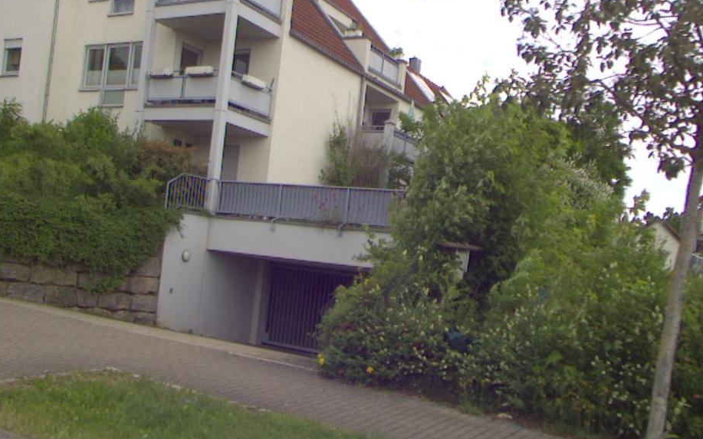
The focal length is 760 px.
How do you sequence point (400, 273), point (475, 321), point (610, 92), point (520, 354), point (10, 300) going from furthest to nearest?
point (10, 300) > point (475, 321) > point (400, 273) > point (520, 354) > point (610, 92)

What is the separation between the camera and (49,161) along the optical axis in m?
15.6

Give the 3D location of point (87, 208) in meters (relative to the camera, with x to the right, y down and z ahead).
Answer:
(-5.68, -0.21, 16.17)

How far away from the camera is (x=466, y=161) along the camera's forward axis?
33.0ft

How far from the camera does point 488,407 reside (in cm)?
779

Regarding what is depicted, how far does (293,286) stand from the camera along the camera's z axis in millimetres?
22660

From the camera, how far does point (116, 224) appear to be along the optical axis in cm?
1683

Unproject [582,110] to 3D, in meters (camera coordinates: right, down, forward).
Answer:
(1.39, -0.63, 4.63)

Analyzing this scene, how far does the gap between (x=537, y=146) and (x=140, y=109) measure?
13.7 metres

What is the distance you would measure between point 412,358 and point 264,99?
45.5 ft

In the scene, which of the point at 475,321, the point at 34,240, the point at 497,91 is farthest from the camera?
the point at 34,240

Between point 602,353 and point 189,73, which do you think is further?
point 189,73

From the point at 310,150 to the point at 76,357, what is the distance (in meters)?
15.1

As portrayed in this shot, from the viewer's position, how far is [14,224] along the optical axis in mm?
15060

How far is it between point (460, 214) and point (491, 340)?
179 centimetres

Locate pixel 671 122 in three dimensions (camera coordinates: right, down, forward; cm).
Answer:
(206, -59, 494)

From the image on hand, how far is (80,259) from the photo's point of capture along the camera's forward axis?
15932 millimetres

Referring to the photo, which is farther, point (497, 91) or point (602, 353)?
point (602, 353)

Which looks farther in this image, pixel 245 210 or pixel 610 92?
pixel 245 210

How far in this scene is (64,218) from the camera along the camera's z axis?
51.9 feet

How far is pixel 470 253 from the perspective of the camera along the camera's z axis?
10008 millimetres

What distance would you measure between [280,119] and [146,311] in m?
6.95

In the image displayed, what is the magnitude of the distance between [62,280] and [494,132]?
33.2ft
